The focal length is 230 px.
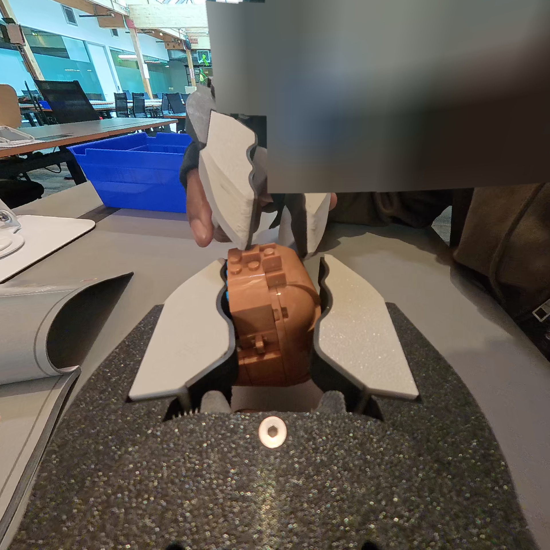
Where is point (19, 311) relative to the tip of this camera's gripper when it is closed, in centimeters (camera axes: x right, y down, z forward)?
(-18.1, 3.6, 2.0)

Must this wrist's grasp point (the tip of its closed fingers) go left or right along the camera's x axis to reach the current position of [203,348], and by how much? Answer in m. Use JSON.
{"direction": "left", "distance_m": 0.022}

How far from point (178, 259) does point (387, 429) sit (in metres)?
0.305

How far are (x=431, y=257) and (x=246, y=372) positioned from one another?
13.09 inches

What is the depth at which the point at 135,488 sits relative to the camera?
0.042m

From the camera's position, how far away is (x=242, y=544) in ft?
0.120

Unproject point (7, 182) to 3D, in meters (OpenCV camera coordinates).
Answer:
(-1.837, -0.633, 1.587)

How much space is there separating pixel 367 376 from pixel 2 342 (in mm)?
221

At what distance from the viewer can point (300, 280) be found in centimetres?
9.9

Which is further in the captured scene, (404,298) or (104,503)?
(404,298)

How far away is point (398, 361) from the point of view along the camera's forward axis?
0.226 ft

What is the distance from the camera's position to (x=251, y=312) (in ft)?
0.294

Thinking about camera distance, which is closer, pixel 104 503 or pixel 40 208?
pixel 104 503

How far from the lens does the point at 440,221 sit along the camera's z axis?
423 mm

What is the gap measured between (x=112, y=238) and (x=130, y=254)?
0.217 ft

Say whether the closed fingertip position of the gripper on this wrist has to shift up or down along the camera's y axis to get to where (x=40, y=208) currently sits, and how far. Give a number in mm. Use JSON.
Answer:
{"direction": "up", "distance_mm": 115}

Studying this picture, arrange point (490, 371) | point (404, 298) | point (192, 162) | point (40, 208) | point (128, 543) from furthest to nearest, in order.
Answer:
point (40, 208) > point (404, 298) > point (490, 371) > point (192, 162) > point (128, 543)

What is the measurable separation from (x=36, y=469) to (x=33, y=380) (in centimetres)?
6.0

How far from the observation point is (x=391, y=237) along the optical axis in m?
0.370

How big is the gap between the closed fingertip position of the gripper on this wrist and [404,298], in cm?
18.6

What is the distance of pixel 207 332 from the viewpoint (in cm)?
7.8

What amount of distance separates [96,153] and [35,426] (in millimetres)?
384

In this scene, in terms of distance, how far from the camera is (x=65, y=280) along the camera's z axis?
0.265m

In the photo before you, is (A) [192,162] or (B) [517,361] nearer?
(A) [192,162]

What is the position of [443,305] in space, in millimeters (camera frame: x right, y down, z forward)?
(182, 33, 249)

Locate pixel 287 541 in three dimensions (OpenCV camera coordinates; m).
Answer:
(0.002, 0.043, 0.037)

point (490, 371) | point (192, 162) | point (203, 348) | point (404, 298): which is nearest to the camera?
point (203, 348)
